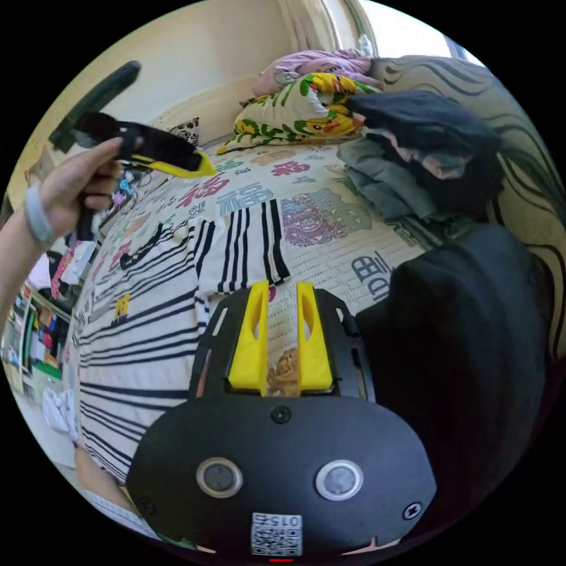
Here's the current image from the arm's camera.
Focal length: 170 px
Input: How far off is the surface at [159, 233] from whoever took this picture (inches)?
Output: 12.2
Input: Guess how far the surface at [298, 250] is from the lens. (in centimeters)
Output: 21.2
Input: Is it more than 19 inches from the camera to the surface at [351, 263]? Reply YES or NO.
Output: NO
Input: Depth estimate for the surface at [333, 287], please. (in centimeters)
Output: 17.7
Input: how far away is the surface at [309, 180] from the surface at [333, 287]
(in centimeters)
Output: 27.8
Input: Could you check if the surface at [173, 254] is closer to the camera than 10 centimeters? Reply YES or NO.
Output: NO
